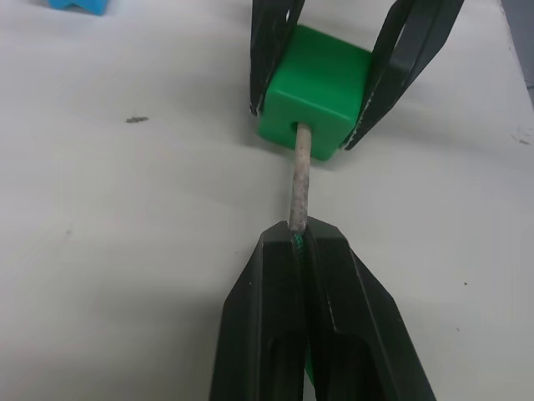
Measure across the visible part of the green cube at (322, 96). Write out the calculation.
Actual span ~ 2.7 cm
Endpoints: (273, 77), (359, 111)
Span in the image = sqrt((359 - 273)**2 + (111 - 77)**2) = 92 px
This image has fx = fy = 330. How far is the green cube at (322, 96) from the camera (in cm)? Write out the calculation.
Distance = focal length * actual span / span in the image = 330 * 2.7 / 92 = 9.7 cm
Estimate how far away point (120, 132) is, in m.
0.114
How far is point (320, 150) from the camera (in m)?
0.110
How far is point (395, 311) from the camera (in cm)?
6.4
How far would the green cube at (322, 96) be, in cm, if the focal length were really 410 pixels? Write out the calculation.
Distance = focal length * actual span / span in the image = 410 * 2.7 / 92 = 12.0 cm
